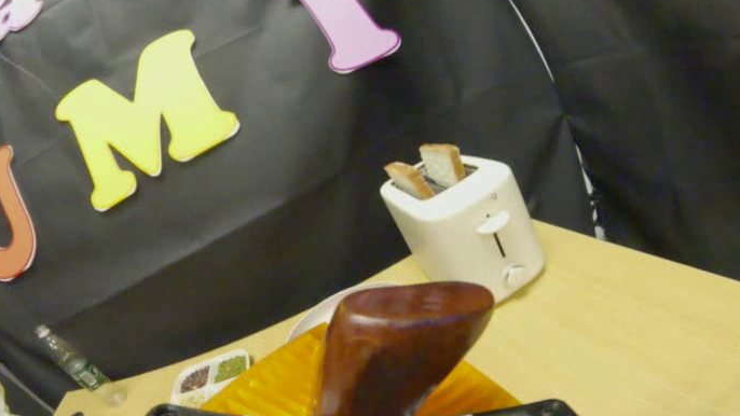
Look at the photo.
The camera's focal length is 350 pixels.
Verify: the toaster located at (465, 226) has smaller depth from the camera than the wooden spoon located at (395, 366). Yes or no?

no

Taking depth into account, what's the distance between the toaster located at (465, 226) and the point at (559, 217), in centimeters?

I get 65.6 centimeters.

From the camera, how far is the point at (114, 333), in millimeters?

Somewhere near 541 millimeters.

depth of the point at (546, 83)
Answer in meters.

Its depth is about 0.781 meters.

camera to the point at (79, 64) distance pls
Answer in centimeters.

Roughly 50.7 centimeters from the viewpoint.

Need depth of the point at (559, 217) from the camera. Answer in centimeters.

Its depth is about 84.5 centimeters.

